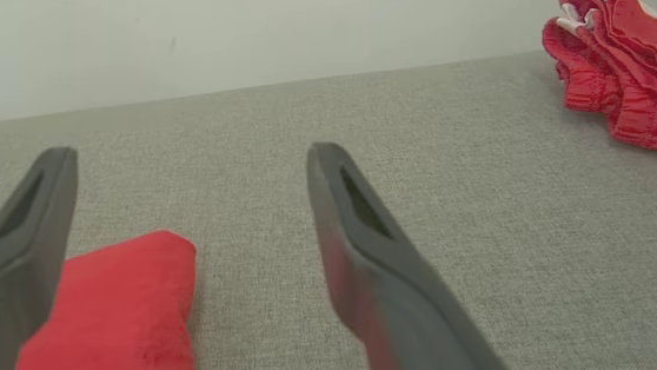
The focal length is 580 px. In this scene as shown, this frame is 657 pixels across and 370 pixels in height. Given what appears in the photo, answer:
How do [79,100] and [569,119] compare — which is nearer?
[569,119]

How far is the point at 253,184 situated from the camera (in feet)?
1.093

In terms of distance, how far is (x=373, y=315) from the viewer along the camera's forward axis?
0.268 feet

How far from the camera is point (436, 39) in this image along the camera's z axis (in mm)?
631

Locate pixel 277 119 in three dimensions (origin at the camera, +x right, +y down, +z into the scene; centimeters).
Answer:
(-3.6, -4.6, 40.5)

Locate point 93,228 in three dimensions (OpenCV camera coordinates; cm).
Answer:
(-13.0, 2.5, 30.5)

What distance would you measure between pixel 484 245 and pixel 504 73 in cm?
20.9

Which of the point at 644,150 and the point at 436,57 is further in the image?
the point at 436,57

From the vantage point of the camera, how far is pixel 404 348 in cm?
7.5

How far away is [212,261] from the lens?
27.9cm

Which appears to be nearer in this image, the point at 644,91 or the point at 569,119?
the point at 644,91

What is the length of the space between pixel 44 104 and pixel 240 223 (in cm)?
44.9

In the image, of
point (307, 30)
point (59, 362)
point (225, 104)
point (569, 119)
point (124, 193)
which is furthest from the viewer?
point (307, 30)

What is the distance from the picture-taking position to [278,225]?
0.300 meters

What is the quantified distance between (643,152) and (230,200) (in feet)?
0.735

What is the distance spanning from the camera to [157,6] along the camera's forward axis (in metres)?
0.585

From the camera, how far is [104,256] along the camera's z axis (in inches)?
9.46

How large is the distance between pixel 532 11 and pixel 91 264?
0.539 meters

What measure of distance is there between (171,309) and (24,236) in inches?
5.78

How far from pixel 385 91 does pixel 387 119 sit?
52mm

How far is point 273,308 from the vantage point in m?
0.255

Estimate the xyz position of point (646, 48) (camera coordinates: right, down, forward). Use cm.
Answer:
(17.0, -7.5, 34.2)

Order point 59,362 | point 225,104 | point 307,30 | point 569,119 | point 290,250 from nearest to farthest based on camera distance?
point 59,362
point 290,250
point 569,119
point 225,104
point 307,30
